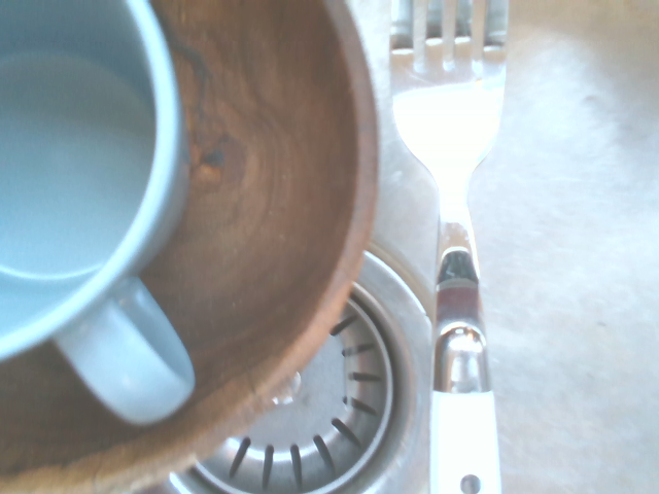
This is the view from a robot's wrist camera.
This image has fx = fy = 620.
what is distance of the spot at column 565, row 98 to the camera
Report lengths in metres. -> 0.193 metres
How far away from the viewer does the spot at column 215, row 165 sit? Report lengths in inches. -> 7.5 inches
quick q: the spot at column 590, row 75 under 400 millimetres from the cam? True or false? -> true
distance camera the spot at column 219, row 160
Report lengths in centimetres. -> 19.2 centimetres
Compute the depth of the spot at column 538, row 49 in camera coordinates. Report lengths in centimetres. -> 19.3 centimetres
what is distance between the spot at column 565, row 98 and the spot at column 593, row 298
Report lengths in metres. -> 0.063 metres
